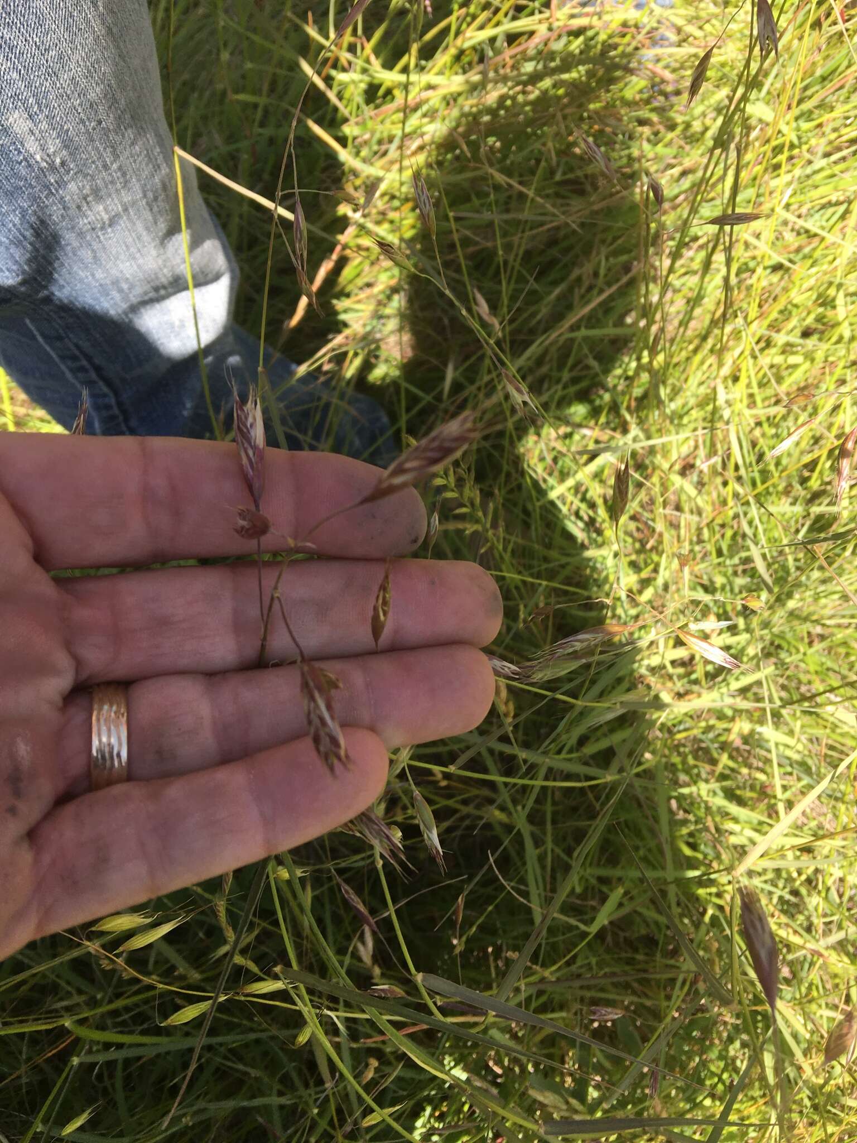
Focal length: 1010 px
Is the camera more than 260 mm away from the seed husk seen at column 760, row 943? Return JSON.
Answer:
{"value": false}
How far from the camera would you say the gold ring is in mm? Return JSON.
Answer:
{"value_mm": 208}
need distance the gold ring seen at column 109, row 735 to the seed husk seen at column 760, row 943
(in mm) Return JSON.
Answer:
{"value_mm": 130}
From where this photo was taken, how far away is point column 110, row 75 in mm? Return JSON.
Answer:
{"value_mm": 203}
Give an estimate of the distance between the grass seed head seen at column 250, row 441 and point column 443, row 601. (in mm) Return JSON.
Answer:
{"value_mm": 55}
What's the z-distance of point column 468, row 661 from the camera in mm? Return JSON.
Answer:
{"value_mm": 211}
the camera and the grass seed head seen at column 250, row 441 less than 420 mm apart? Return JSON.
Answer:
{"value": true}
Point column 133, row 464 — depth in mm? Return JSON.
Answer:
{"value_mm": 217}
